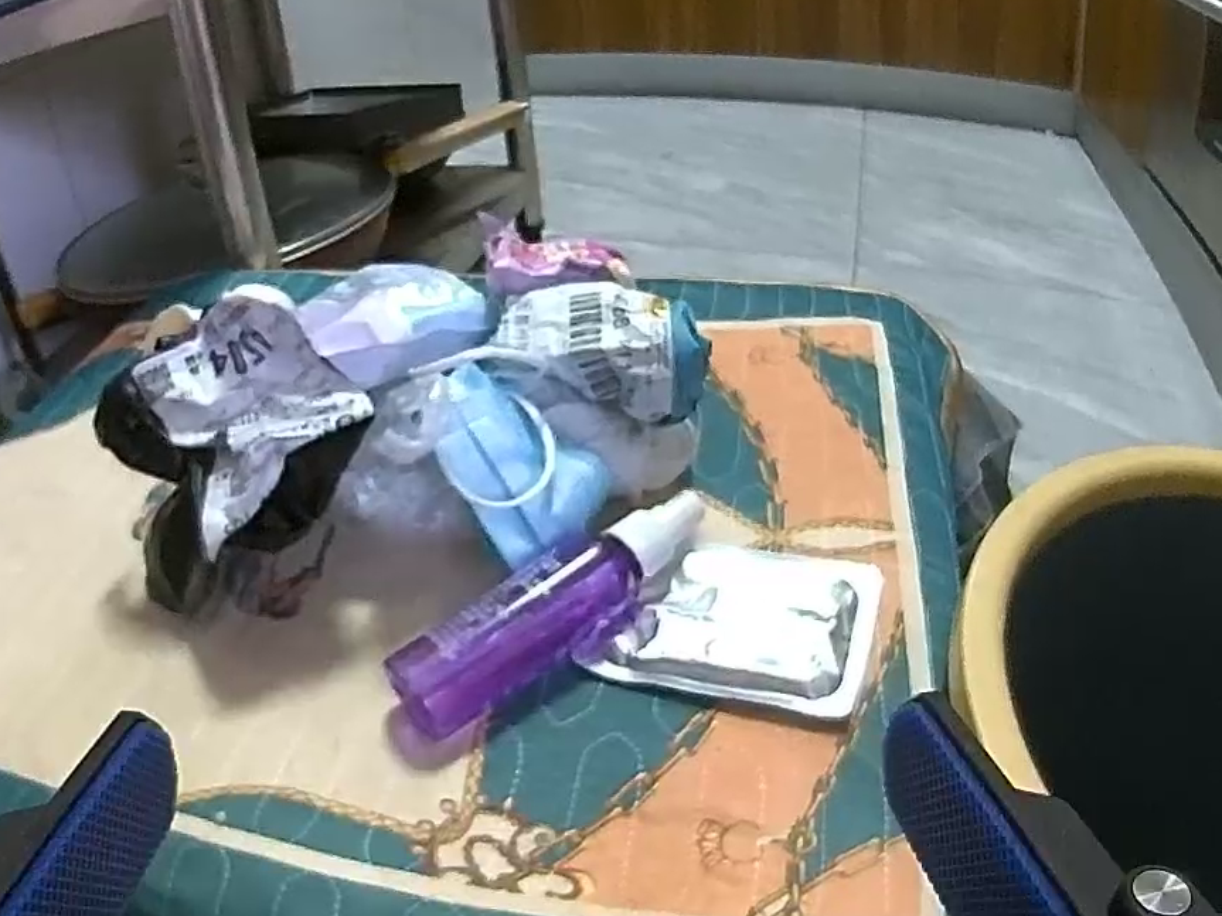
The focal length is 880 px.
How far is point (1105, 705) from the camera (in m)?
0.339
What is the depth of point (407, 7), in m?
1.365
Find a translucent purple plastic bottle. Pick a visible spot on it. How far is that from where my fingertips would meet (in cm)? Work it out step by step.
Where the fingertips would meet: pixel (543, 715), depth ~ 12.9 cm
Translucent purple plastic bottle: pixel (567, 598), depth ~ 28.5 cm
Forward = object depth - fingertip depth = 28.5 - 12.9 = 15.6 cm
Right of the fingertips ~ 0.9 cm
Down from the fingertips ~ 0.4 cm
Distance = sqrt(forward**2 + right**2 + down**2) = sqrt(15.6**2 + 0.9**2 + 0.4**2) = 15.6 cm
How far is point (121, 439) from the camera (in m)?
0.307
